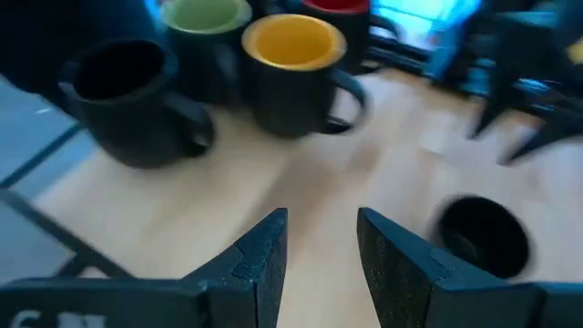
Input: Which way should I jog the tool to line it up with the black mug at (150, 131), left or right? Format: JSON
Output: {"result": "left"}
Input: What move in the gripper's own frame would carry the fingertips to the red-lined mug at (347, 14)? Answer in centimeters. Format: JSON Positive means left and down and forward.
Output: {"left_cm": -4.5, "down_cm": -10.2, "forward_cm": 25.1}
Input: If the hand keeps moving straight where it points, how far until the fingertips are level with the black mug at (150, 131)? Answer in centimeters. Format: JSON
Output: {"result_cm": 15.3}
